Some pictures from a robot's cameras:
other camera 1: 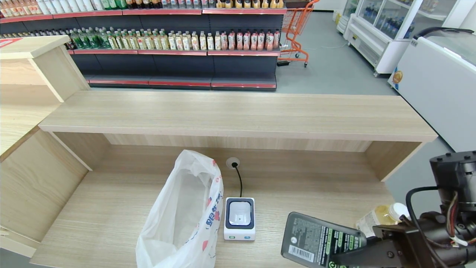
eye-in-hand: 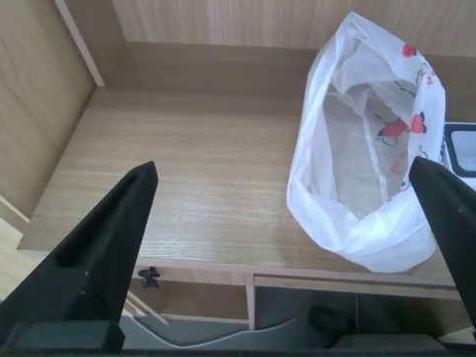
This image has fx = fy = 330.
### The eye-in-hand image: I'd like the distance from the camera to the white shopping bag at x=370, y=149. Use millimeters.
505 millimeters.

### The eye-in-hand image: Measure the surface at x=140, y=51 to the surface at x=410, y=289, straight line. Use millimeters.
I get 624 millimeters.

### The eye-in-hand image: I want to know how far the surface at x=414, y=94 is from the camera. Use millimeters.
Close to 468 millimeters.

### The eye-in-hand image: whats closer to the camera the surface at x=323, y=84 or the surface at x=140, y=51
The surface at x=323, y=84 is the nearer one.

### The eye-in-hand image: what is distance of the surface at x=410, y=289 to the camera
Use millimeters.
It's about 448 millimeters away.

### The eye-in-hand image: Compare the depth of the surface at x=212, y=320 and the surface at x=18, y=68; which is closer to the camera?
The nearer one is the surface at x=18, y=68.

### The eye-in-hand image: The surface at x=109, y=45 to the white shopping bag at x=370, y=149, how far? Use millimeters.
Approximately 483 millimeters.

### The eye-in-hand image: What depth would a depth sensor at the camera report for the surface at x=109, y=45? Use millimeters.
Somewhere near 601 millimeters.

